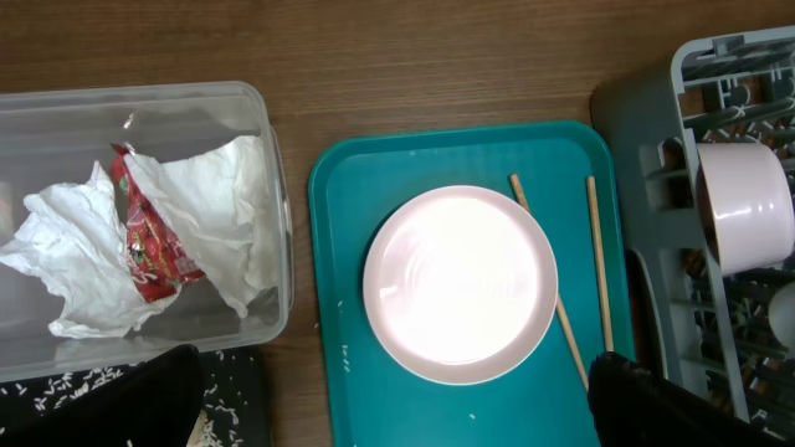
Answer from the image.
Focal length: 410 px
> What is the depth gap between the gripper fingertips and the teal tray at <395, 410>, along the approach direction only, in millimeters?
198
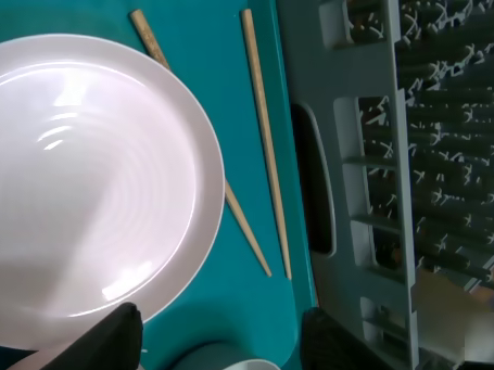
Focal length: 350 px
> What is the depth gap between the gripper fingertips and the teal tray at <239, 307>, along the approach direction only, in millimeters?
170
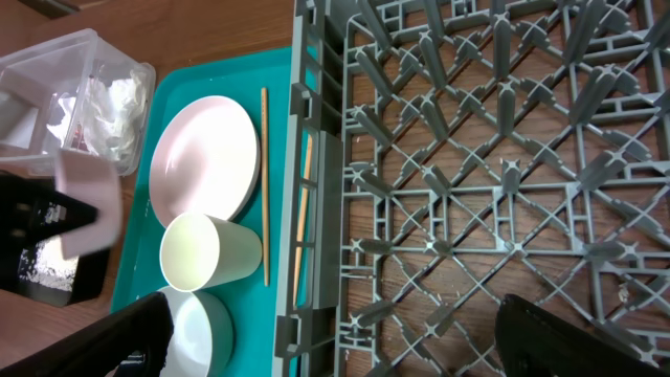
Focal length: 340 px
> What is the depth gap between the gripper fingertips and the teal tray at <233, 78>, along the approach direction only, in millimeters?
418
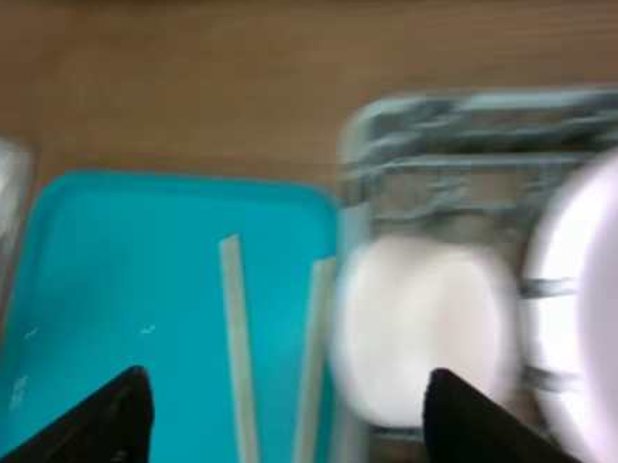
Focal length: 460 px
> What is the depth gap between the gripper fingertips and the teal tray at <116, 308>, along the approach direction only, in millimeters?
265
